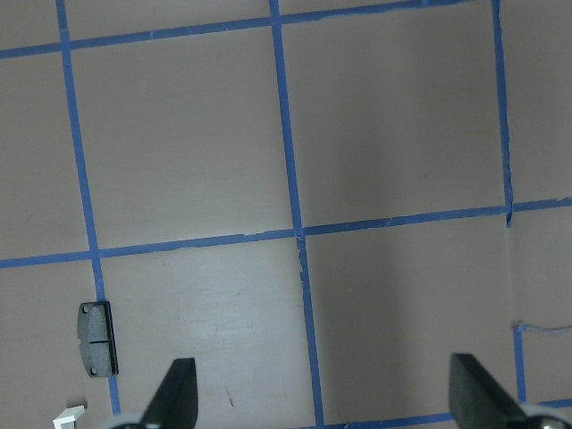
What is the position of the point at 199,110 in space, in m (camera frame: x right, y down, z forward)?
(-0.100, -0.120, 0.469)

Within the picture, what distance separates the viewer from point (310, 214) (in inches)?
18.76

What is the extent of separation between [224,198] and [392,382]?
293mm

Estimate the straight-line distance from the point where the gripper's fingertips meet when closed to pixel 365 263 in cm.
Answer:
32.9

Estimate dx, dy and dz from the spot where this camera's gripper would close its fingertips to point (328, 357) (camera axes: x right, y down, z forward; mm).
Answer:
(35, 109, 328)

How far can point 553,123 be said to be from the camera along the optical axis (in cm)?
46.6

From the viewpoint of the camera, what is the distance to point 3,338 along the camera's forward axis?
0.491m

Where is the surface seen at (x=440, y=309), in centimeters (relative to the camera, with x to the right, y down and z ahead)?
(17.7, 10.9, 48.3)

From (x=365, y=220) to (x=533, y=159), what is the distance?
0.202m

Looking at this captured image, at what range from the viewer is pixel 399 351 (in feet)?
1.598

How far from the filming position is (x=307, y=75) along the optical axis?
18.33 inches

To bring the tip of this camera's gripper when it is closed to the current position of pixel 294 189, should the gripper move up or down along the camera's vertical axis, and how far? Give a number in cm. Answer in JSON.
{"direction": "up", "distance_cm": 8.9}

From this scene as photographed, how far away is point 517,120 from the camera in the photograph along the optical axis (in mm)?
466

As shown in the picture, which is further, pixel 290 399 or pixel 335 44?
pixel 290 399

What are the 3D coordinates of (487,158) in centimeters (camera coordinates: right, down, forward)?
(22.6, -6.5, 47.0)

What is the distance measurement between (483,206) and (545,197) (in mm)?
72

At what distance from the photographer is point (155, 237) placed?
480 millimetres

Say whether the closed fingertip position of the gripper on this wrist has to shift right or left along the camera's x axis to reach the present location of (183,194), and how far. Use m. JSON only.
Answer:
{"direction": "left", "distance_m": 0.133}

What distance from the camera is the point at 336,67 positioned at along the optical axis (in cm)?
46.4

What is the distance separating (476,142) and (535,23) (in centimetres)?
14.5

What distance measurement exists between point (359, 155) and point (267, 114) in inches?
4.48

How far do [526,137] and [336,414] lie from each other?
0.389 meters

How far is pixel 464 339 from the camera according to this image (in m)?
0.485
